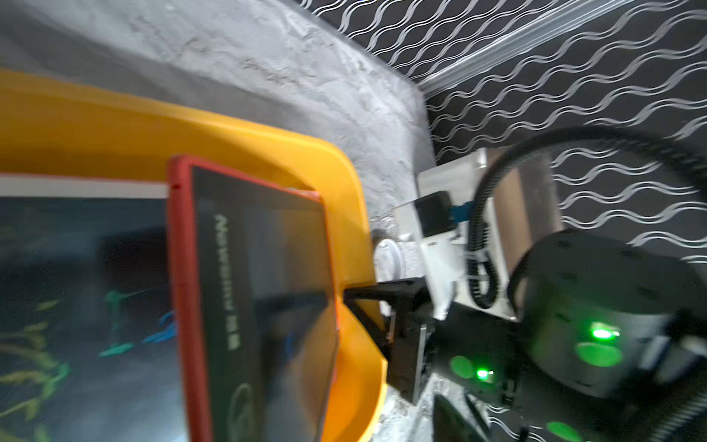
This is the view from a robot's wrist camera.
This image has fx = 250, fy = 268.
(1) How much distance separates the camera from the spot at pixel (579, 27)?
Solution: 485 mm
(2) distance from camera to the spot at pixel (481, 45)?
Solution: 548 mm
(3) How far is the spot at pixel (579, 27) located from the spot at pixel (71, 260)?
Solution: 784 mm
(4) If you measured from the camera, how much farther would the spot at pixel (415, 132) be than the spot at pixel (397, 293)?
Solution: 383 mm
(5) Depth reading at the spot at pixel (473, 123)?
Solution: 621 mm
